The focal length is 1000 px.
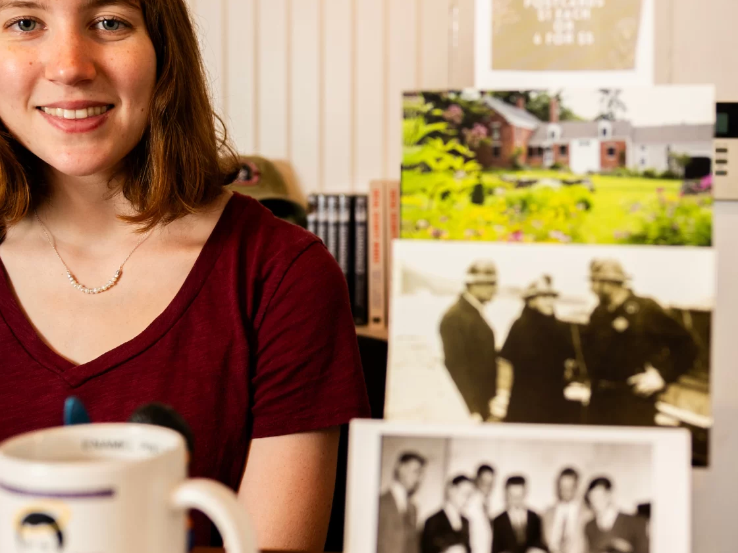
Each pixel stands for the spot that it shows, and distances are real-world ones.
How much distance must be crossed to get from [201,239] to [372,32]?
5.12ft

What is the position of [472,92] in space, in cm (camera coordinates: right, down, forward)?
(6, -11, 59)

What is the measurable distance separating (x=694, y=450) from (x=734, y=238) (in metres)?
2.08

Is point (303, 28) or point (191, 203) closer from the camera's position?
point (191, 203)

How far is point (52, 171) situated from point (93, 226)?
92mm

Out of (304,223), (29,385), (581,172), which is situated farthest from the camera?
(304,223)

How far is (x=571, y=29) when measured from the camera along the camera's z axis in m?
0.59

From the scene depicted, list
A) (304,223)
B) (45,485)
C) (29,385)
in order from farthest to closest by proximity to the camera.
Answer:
(304,223) → (29,385) → (45,485)

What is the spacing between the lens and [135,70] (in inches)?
45.6

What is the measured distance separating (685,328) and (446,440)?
0.50 ft

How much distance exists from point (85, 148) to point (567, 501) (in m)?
0.77

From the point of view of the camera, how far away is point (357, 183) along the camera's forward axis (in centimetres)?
269

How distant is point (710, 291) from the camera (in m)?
0.58

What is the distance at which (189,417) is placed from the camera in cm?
114

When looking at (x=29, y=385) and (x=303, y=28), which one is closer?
(x=29, y=385)

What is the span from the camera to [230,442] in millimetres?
1158

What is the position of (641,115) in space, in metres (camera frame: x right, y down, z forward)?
(0.16, -0.09, 0.58)

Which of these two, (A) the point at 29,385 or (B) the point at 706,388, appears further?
(A) the point at 29,385

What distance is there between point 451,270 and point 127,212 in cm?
74

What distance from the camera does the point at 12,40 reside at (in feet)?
3.75

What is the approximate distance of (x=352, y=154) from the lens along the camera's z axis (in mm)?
2689

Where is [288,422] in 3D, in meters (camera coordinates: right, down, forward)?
(-0.09, 0.16, 1.12)

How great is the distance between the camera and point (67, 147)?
1.13 m
